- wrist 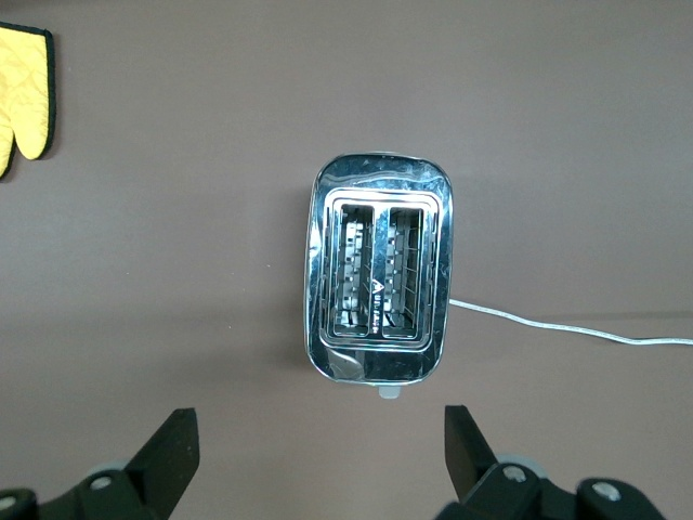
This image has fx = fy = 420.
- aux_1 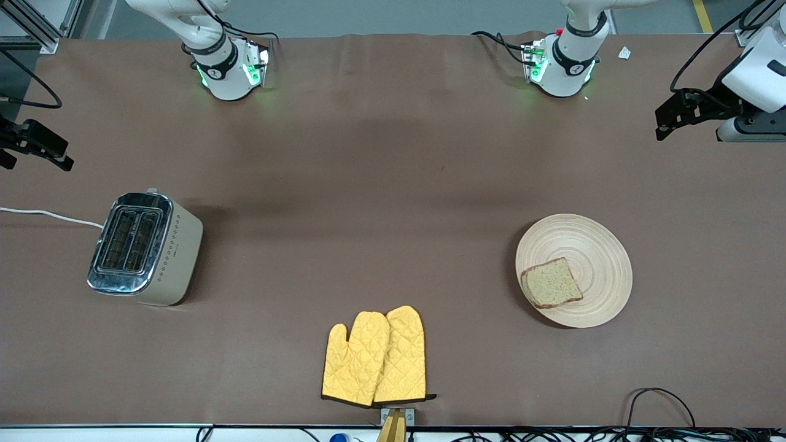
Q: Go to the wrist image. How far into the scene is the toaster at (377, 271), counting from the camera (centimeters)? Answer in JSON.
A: {"estimate_cm": 44.1}
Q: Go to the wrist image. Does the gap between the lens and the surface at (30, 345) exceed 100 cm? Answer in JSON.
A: {"estimate": false}
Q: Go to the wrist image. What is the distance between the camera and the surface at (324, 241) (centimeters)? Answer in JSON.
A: {"estimate_cm": 44.0}
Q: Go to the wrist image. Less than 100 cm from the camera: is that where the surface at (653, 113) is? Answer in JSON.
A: {"estimate": true}
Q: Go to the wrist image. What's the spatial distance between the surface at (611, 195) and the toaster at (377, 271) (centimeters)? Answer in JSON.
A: {"estimate_cm": 42.4}
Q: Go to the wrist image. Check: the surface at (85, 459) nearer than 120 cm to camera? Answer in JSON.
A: {"estimate": true}
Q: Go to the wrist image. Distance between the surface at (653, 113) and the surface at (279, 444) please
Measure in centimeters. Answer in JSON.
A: {"estimate_cm": 75.2}
